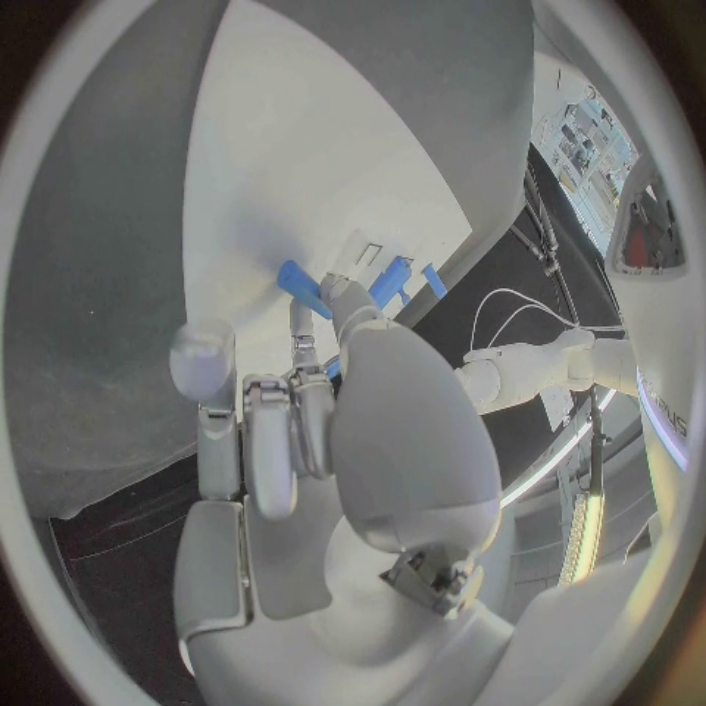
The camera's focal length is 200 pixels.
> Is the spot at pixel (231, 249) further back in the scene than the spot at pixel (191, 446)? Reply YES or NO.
NO
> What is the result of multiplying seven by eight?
Fifty-six
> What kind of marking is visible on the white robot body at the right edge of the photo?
Dark lettering
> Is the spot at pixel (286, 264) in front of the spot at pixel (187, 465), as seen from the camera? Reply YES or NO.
YES
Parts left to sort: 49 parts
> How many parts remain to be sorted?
49 parts
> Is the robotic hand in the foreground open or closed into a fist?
The hand appears to be partly open, with its fingers extended.
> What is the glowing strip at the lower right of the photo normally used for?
It is normally used to provide light.
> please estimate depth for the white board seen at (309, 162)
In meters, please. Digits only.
0.074
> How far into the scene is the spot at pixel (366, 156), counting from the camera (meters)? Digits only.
0.086
